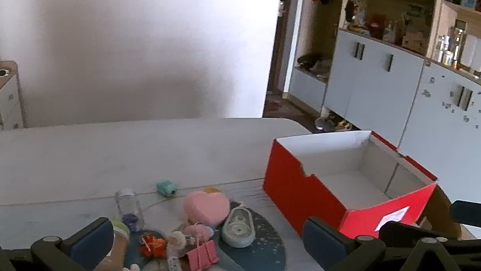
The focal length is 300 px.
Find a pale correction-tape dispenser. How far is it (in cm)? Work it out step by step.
Location: (239, 227)
Endpoints: (221, 229), (254, 224)
Apparent size = sqrt((254 - 221)**2 + (229 - 224)**2) = 33 px
Real size ~ 5.3 cm
Depth = focal length * real size / apparent size = 300 * 5.3 / 33 = 48.2 cm
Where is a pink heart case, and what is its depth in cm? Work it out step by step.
Location: (206, 206)
Endpoints: (183, 206), (229, 211)
Apparent size = sqrt((229 - 183)**2 + (211 - 206)**2) = 46 px
Real size ~ 7.5 cm
Depth = focal length * real size / apparent size = 300 * 7.5 / 46 = 48.9 cm
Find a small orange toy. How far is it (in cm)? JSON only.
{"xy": [153, 246], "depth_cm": 40.1}
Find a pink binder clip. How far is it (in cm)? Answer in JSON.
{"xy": [201, 256], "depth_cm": 39.1}
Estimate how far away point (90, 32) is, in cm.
116.6
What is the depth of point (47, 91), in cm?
121.9
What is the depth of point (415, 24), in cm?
192.2
